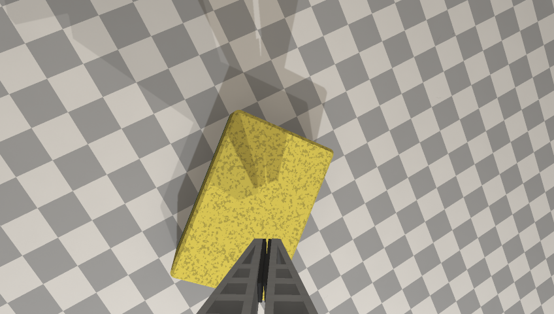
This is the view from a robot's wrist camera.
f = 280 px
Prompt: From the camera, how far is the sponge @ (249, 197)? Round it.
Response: The camera is 0.17 m from the sponge @ (249, 197).

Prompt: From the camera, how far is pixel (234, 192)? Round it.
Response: The camera is 0.17 m from pixel (234, 192).

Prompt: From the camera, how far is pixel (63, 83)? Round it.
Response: The camera is 0.18 m from pixel (63, 83).

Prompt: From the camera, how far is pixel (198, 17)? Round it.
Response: The camera is 0.19 m from pixel (198, 17).

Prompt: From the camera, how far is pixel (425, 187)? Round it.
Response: The camera is 0.25 m from pixel (425, 187).

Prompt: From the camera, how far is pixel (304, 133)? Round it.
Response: The camera is 0.22 m from pixel (304, 133).

